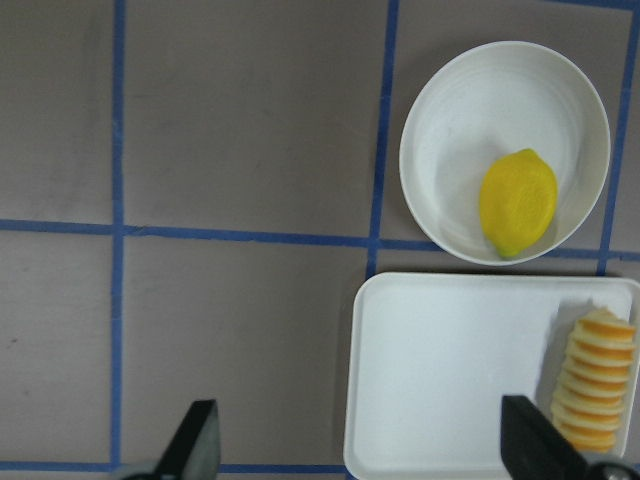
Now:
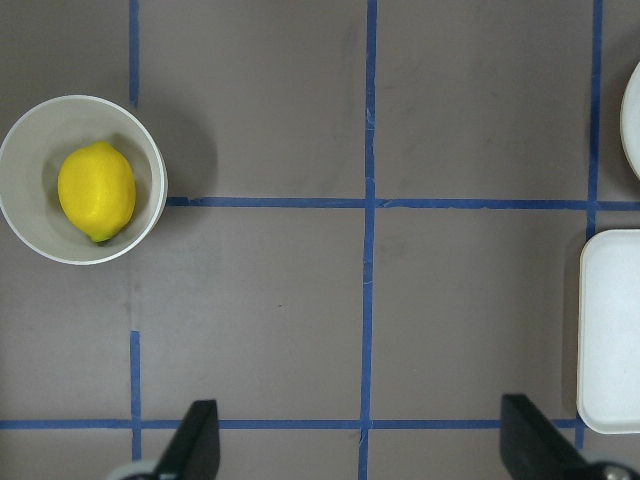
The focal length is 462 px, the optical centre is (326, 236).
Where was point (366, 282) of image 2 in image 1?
[115, 317]
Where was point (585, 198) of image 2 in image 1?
[366, 235]
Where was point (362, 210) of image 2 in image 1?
[109, 237]
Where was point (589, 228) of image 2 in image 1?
[369, 267]
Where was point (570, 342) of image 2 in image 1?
[344, 387]
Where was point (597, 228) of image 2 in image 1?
[378, 268]
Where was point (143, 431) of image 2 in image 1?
out of view
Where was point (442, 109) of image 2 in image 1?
[204, 126]
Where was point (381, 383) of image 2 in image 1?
[133, 425]
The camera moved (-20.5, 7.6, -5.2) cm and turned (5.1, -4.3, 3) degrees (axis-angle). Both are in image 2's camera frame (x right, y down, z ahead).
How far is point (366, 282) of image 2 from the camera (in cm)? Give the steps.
Same point in image 1: (115, 317)
Lens distortion: small
Corrected for the turn = (115, 317) rotated by (-5.1, 4.3, -3) degrees = (157, 367)
Disparity in x = 157 − 366 = -209 px
Pixels from centre = 157 − 326 = -169 px
Depth = (focal length × move right − pixels from centre × move ahead) / disparity = (462 × (-20.5) − (-169) × (-5.2)) / (-209) = (-9471 − 878.8) / (-209) = -10349.8 / (-209) = 49.5 cm
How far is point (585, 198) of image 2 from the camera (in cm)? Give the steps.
Same point in image 1: (366, 235)
Lens distortion: small
Corrected for the turn = (366, 235) rotated by (-5.1, 4.3, -3) degrees = (402, 273)
Disparity in x = 402 − 585 = -183 px
Pixels from centre = 402 − 326 = 76 px
Depth = (focal length × move right − pixels from centre × move ahead) / disparity = (462 × (-20.5) − 76 × (-5.2)) / (-183) = (-9471 − (-395.2)) / (-183) = -9075.8 / (-183) = 49.6 cm
